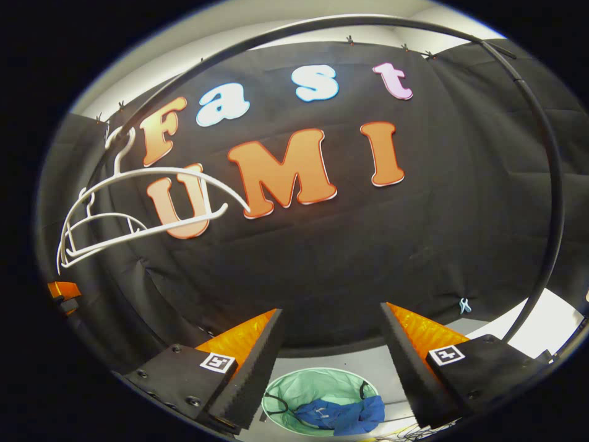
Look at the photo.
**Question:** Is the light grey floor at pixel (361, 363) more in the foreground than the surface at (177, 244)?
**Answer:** No.

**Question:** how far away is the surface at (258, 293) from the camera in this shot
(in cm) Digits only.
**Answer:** 87.6

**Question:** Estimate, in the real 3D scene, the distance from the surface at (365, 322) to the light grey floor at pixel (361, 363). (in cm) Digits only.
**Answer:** 37.8

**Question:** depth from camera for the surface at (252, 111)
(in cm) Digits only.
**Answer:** 72.5

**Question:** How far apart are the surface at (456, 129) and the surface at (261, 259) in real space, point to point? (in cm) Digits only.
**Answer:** 131.4

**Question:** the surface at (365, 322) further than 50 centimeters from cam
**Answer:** Yes.

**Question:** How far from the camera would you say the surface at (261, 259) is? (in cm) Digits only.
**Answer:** 84.0

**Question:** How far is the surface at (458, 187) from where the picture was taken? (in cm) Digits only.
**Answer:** 80.4

